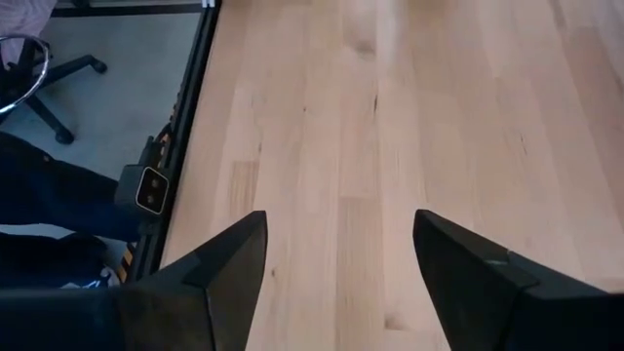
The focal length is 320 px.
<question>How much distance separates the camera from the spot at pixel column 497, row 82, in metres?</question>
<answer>0.391 metres</answer>
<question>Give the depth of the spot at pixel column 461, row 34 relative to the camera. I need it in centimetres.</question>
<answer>42.6 centimetres</answer>
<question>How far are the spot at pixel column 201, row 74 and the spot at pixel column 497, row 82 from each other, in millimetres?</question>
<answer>390 millimetres</answer>
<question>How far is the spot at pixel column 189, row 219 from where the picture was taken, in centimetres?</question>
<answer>36.0 centimetres</answer>
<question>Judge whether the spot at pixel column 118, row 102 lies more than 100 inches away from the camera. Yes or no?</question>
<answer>no</answer>
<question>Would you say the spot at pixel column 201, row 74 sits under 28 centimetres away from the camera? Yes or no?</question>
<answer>no</answer>
